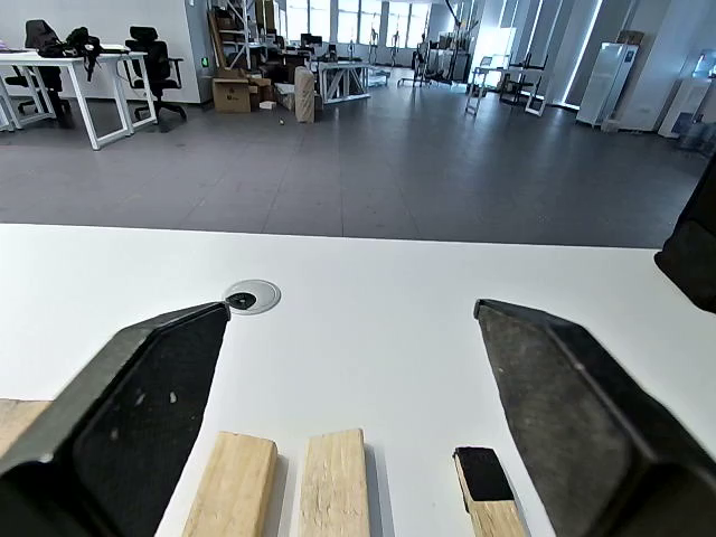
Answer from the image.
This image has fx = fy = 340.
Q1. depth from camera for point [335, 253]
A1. 42.4 centimeters

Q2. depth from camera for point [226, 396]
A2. 24.9 centimeters

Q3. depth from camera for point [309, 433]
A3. 23.0 centimeters

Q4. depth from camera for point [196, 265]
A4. 38.1 centimeters

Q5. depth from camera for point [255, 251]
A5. 41.4 centimeters

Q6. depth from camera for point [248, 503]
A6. 17.3 centimeters

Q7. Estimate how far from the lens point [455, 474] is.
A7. 21.4 centimeters

